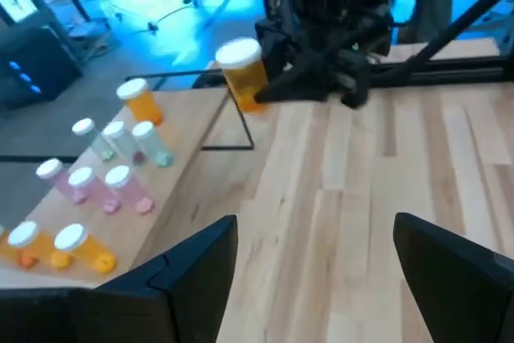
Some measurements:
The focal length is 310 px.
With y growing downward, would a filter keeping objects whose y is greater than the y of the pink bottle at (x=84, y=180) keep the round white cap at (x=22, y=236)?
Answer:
yes
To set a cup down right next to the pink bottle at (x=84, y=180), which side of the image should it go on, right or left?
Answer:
left
